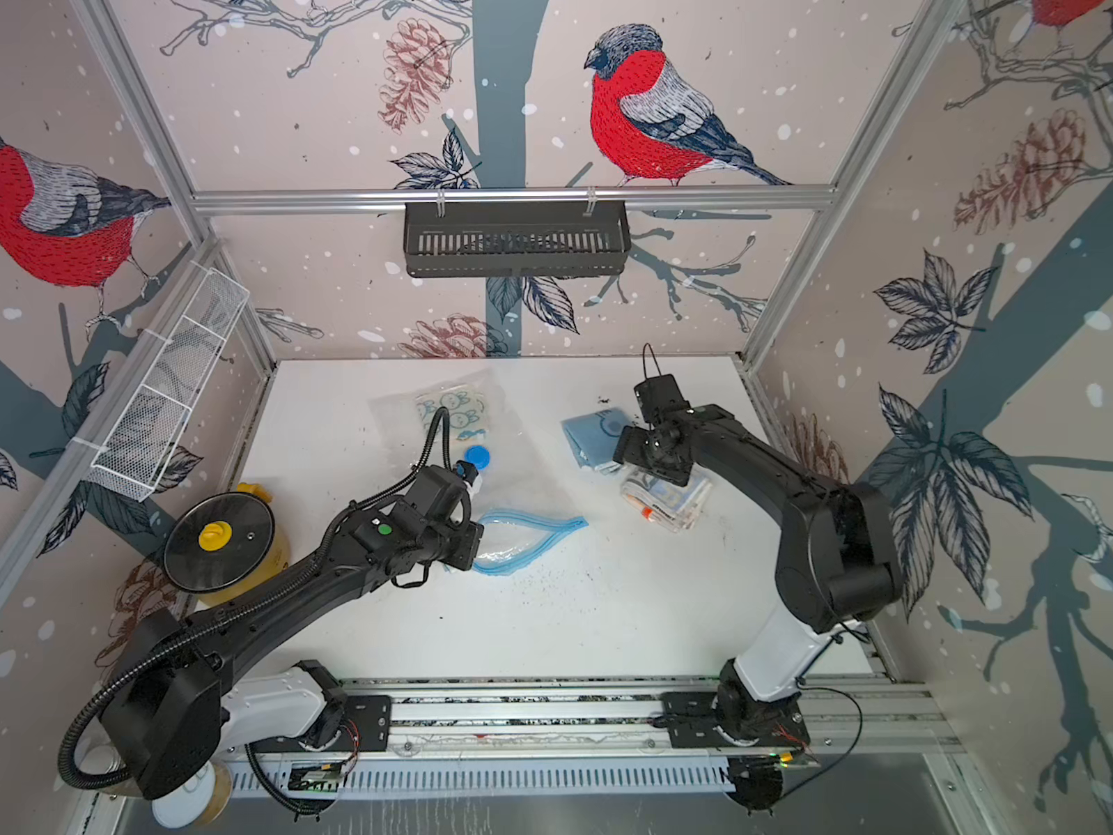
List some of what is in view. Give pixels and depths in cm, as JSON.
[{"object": "black hanging wire basket", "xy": [441, 239], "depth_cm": 95.4}, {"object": "yellow pot black lid", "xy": [219, 539], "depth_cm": 79.0}]
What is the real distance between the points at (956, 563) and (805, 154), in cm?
69.7
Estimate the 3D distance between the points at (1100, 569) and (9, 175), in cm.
131.2
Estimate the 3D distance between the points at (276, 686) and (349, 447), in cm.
54.0
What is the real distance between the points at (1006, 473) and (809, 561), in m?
0.376
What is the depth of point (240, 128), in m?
0.861
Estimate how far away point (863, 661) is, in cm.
80.5
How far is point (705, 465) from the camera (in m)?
0.652
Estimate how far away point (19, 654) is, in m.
0.620
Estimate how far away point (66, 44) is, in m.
0.707
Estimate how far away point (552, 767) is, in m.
0.717
